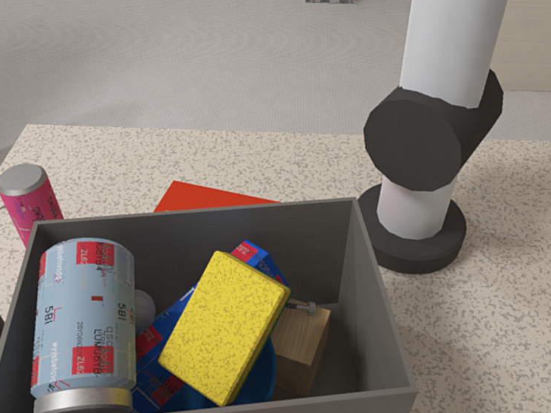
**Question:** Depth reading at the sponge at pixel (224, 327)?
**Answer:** About 41.9 cm.

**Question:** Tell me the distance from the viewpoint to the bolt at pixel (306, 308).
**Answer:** About 53.7 cm.

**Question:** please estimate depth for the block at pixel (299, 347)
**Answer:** About 51.8 cm.

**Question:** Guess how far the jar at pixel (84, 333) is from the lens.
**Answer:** About 38.5 cm.

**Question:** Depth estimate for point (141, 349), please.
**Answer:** About 46.3 cm.

